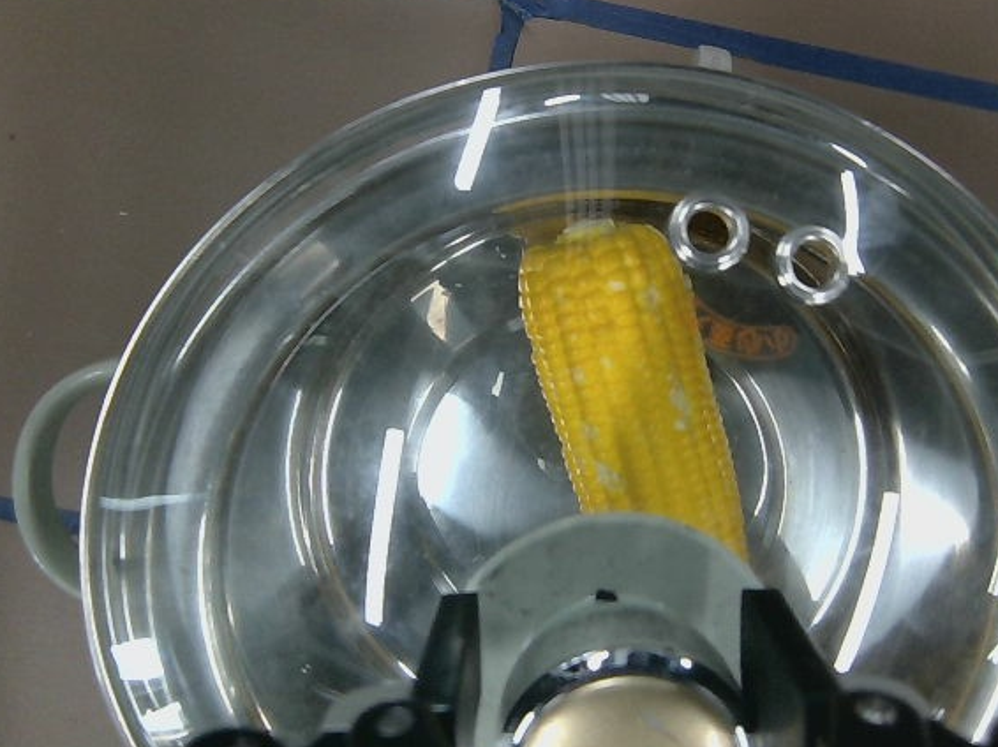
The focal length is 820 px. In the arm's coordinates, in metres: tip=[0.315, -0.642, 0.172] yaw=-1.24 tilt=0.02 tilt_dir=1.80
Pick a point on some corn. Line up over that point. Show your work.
Corn: pixel (603, 291)
Spot straight below the gripper: (609, 640)
Offset right in the image ≈ 0.003 m
Offset up in the image ≈ 0.065 m
Image right, in the arm's axes = (cos(yaw), sin(yaw)) = (cos(-1.24), sin(-1.24)) = (0.325, -0.946)
Image up, in the arm's axes = (-sin(yaw), cos(yaw)) = (0.946, 0.325)
Move = offset right × image right + offset up × image up = 0.003 × (0.325, -0.946) + 0.065 × (0.946, 0.325) = (0.062, 0.018) m
Goal = tip + move = (0.315, -0.642) + (0.062, 0.018) = (0.377, -0.624) m
Distance to move = √(0.062² + 0.018²) = 0.065 m
Already lined up (within 0.02 m)? 0.065 ≥ 0.02, so no
